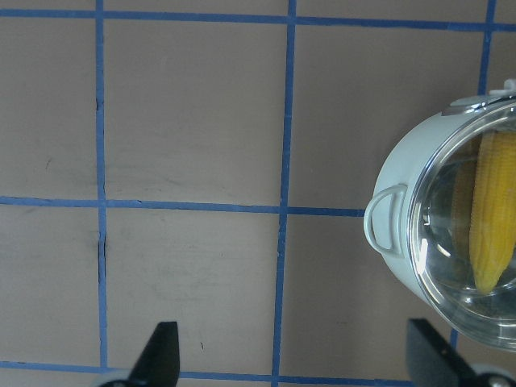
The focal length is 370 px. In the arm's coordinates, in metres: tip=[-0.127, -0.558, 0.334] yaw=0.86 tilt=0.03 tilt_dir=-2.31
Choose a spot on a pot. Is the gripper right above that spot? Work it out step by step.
Pot: pixel (395, 177)
Going straight down, the gripper lands at: (277, 212)
Offset right in the picture ≈ 0.126 m
Offset up in the picture ≈ 0.049 m
Picture right, in the arm's axes = (cos(yaw), sin(yaw)) = (cos(0.86), sin(0.86)) = (0.652, 0.758)
Picture up, in the arm's axes = (-sin(yaw), cos(yaw)) = (-0.758, 0.652)
Move = offset right × picture right + offset up × picture up = 0.126 × (0.652, 0.758) + 0.049 × (-0.758, 0.652) = (0.045, 0.127) m
New position = tip + move = (-0.127, -0.558) + (0.045, 0.127) = (-0.082, -0.431) m
Length of the move = √(0.045² + 0.127²) = 0.135 m
Lined up (within 0.02 m)? 0.135 ≥ 0.02, so no
